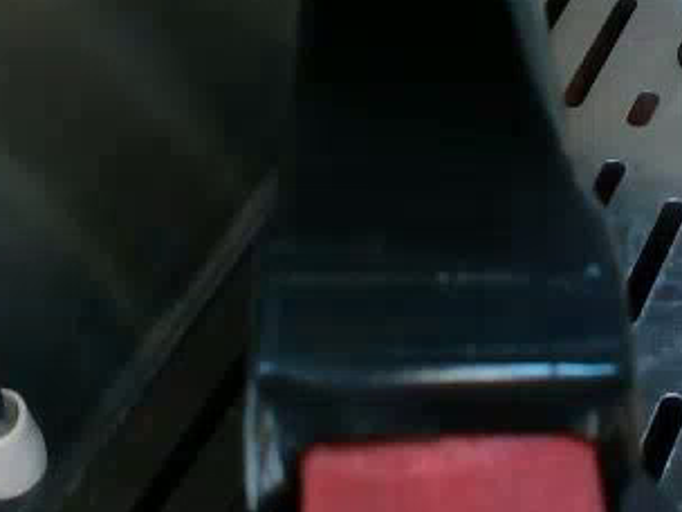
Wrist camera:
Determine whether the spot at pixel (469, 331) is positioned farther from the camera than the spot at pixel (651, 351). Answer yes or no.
no

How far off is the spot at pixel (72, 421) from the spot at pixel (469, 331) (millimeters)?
Somewhere around 170 mm.

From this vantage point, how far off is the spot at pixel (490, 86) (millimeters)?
Looks like 111 mm.

